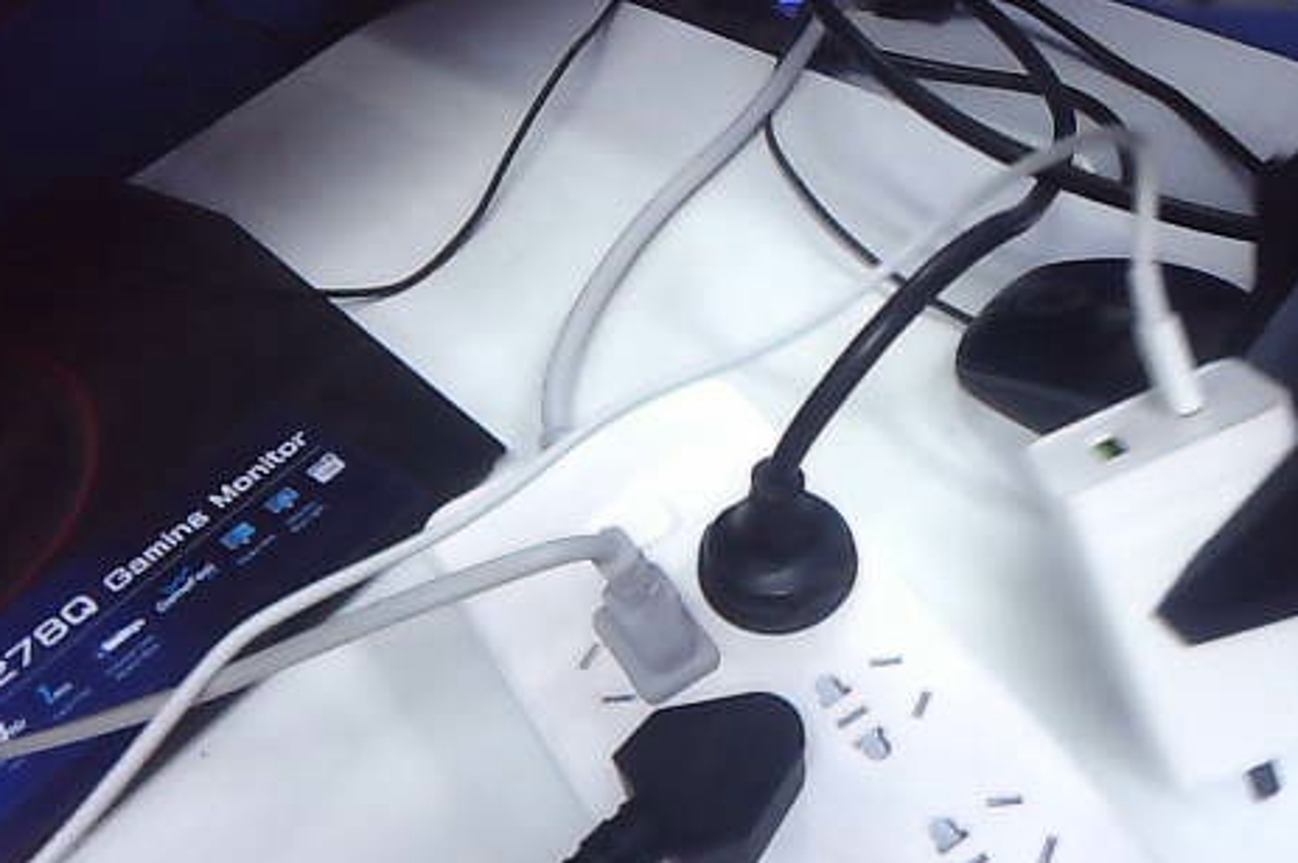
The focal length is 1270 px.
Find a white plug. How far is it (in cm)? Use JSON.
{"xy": [1142, 483], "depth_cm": 22.4}
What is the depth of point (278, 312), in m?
0.40
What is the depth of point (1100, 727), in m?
0.31
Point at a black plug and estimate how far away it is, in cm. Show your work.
Pixel: (713, 769)
Edge pixels: (626, 786), (757, 857)
Size in pixels = sqrt((757 - 626)^2 + (857 - 786)^2) = 149 px
Physical size: about 3.0 cm
Distance = focal length * physical size / size in pixels = 1270 * 3.0 / 149 = 25.6 cm
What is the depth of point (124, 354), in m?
0.39
